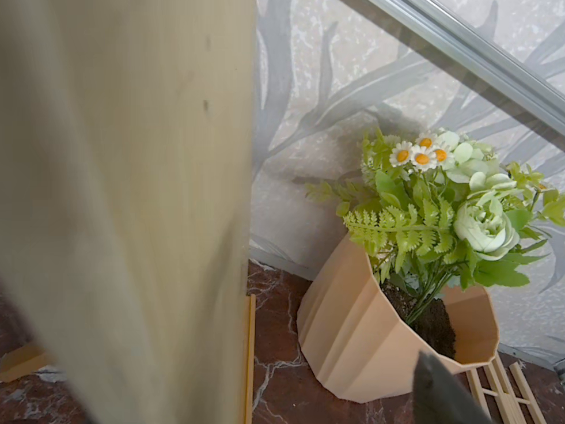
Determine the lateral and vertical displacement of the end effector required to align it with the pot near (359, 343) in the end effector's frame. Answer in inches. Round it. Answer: 3 to the right, 11 down
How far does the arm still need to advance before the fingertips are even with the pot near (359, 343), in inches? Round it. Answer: 9
